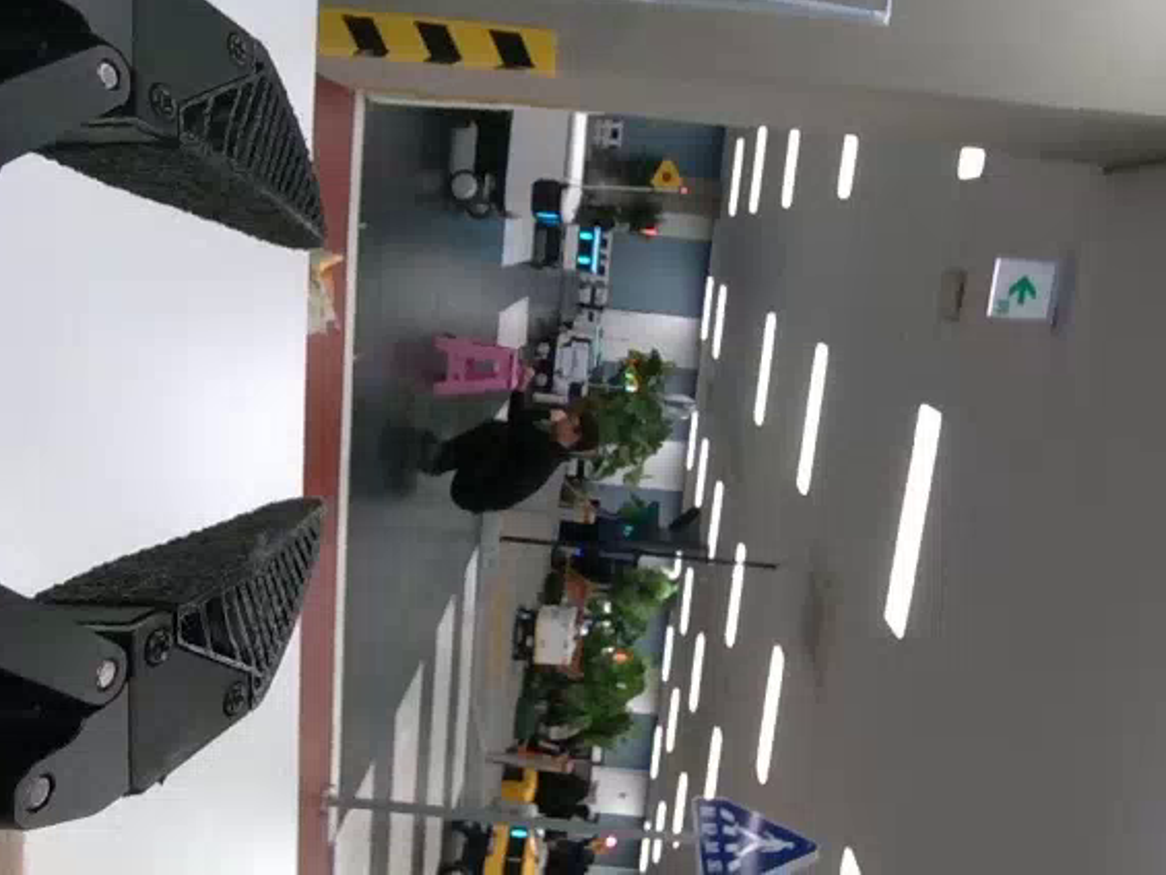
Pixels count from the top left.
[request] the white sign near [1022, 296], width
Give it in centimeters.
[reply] 24.2 cm.
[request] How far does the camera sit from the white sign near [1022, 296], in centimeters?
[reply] 306.3 cm.
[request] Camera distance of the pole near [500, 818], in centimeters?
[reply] 340.6 cm.
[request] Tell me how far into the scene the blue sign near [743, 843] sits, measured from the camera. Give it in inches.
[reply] 129.0 in.
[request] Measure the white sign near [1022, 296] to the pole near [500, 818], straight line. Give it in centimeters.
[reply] 299.9 cm.
